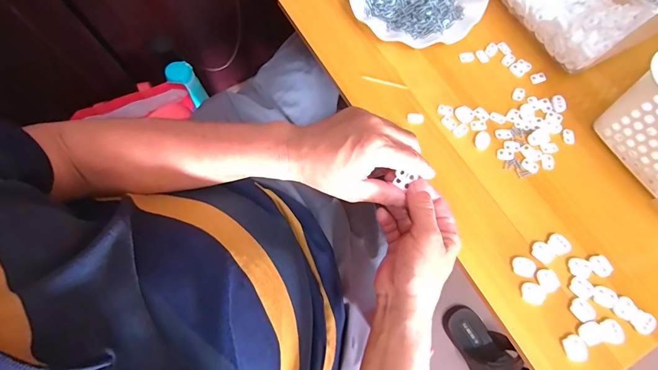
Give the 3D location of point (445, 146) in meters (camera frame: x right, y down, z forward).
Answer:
(0.142, -0.047, 0.433)

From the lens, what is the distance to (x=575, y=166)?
1.366 ft

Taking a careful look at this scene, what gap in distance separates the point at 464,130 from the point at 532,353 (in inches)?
9.93

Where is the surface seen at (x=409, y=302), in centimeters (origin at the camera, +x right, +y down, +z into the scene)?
(7.0, 10.2, 30.8)

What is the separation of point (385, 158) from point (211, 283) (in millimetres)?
179

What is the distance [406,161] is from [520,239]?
0.171 metres

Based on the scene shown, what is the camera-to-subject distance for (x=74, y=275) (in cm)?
19.9

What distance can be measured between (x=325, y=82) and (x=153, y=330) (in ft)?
1.430

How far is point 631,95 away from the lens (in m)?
0.364

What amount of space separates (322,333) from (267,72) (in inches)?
15.53

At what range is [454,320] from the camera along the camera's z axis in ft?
2.633

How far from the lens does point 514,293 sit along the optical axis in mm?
374

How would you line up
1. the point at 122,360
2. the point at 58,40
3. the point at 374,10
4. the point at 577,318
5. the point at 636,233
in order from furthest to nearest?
the point at 58,40
the point at 374,10
the point at 636,233
the point at 577,318
the point at 122,360

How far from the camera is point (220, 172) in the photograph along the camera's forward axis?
0.348 m

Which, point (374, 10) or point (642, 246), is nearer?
point (642, 246)

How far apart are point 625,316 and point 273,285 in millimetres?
354

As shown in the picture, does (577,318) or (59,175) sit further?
(577,318)

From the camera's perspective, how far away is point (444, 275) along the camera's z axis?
0.324 m

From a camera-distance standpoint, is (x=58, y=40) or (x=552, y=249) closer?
(x=552, y=249)

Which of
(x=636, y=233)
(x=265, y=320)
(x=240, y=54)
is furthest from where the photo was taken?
(x=240, y=54)

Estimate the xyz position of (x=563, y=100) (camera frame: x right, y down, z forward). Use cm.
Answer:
(28.9, -10.5, 43.9)

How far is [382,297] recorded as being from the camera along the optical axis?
0.332m

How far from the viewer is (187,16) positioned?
0.788 meters
